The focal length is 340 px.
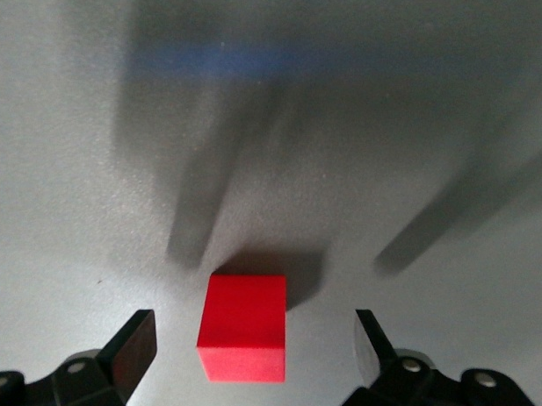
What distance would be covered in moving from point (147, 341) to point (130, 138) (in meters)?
0.084

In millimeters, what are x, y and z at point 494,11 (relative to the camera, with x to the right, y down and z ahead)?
(56, -48, 84)

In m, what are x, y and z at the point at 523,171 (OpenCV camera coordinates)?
(0.086, -0.011, 0.115)

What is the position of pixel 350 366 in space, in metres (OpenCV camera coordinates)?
(0.053, 0.108, 0.223)

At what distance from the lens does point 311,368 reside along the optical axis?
0.750ft

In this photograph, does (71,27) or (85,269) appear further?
(85,269)

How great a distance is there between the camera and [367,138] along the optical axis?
0.110 m

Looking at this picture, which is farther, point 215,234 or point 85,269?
point 85,269

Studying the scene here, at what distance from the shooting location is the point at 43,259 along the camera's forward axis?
0.162 m

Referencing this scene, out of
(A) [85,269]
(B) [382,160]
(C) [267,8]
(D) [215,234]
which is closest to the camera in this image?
(C) [267,8]

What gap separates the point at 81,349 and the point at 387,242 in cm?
21.1

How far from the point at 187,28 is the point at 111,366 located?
109 mm

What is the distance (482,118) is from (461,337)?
0.142 meters

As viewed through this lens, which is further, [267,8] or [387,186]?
[387,186]

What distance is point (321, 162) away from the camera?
0.117m

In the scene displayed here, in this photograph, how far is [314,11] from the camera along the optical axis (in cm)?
8.6

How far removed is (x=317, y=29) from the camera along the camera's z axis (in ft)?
0.291

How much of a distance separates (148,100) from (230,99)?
0.026 meters

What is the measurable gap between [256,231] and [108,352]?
0.069m

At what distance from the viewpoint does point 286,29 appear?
3.51 inches

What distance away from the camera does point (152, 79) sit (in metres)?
0.100

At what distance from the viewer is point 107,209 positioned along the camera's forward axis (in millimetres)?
137

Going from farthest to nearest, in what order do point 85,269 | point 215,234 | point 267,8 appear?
point 85,269 → point 215,234 → point 267,8
